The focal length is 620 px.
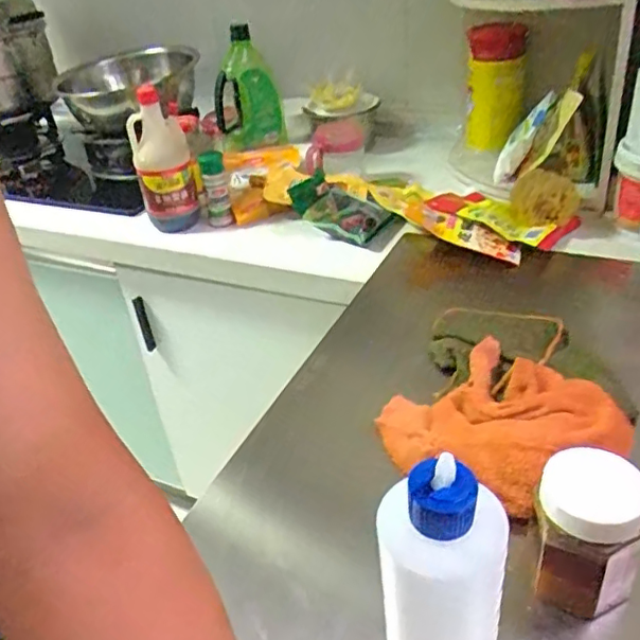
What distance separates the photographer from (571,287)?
92.4 centimetres

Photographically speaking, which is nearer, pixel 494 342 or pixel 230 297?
pixel 494 342

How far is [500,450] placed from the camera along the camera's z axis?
20.43 inches

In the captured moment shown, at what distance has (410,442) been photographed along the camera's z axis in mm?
568

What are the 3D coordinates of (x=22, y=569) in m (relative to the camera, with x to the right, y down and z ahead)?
(-0.130, 0.109, 0.273)

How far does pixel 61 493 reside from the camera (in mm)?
274

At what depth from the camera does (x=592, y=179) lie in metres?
0.920

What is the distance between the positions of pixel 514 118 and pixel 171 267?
69.9cm

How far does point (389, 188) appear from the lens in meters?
1.038

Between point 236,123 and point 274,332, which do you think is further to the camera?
point 236,123

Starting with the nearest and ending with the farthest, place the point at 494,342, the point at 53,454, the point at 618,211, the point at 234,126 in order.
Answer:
the point at 53,454
the point at 494,342
the point at 618,211
the point at 234,126

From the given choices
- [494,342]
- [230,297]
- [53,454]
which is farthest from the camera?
[230,297]

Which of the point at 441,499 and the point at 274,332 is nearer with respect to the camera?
the point at 441,499

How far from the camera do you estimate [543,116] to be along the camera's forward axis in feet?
3.289

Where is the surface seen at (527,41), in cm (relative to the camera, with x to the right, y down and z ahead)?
(29.5, -39.7, 89.0)

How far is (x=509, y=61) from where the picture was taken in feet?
3.369

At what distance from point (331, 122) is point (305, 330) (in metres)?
0.425

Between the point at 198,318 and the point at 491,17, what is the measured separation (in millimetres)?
709

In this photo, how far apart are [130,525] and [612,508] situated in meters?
0.293

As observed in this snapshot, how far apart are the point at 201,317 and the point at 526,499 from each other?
0.676 metres

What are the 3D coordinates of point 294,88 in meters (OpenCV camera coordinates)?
(-0.051, -0.451, 1.216)

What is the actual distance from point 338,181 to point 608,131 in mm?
406

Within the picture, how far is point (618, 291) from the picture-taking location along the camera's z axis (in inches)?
35.06
